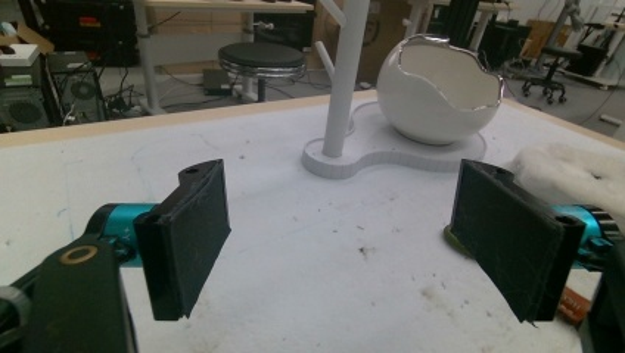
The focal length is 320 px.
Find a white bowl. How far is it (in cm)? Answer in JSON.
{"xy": [440, 93], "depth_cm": 30.8}
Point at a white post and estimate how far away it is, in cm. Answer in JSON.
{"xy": [332, 125], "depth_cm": 30.3}
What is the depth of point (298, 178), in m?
0.30
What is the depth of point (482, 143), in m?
0.39
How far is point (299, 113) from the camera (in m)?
0.43
